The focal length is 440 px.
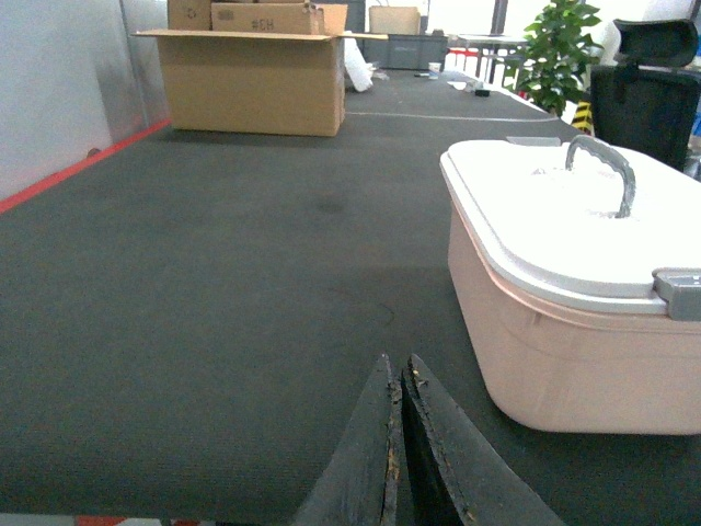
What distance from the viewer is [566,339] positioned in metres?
0.283

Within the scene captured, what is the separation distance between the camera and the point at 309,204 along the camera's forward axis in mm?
781

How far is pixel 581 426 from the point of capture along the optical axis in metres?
0.338

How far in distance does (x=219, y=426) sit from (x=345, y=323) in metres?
0.172

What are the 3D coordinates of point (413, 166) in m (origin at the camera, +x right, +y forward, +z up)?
(0.125, 0.994, 0.244)

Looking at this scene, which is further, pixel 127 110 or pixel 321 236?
pixel 127 110

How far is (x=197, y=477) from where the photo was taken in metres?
0.336

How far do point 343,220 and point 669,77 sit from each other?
1.361m

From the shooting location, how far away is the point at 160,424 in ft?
1.191

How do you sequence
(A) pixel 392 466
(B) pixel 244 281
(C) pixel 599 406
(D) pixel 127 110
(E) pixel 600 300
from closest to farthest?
(A) pixel 392 466, (E) pixel 600 300, (C) pixel 599 406, (B) pixel 244 281, (D) pixel 127 110

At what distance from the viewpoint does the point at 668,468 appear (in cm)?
34.3

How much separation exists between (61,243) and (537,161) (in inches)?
25.17

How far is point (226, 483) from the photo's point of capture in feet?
1.091

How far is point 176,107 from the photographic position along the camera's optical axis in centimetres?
117.0

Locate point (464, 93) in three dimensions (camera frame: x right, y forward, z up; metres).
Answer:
(0.486, 1.994, 0.820)

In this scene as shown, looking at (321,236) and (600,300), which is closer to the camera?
(600,300)

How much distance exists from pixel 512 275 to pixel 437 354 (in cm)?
17.9

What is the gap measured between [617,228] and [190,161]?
0.892 metres

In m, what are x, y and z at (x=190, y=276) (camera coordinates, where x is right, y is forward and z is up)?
(-0.212, 0.557, -0.004)

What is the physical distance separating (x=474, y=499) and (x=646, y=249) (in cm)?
29.5

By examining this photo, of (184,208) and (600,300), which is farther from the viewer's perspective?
(184,208)

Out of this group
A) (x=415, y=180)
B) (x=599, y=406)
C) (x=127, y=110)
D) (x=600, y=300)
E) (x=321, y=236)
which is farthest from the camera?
(x=127, y=110)

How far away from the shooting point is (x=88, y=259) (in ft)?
1.940
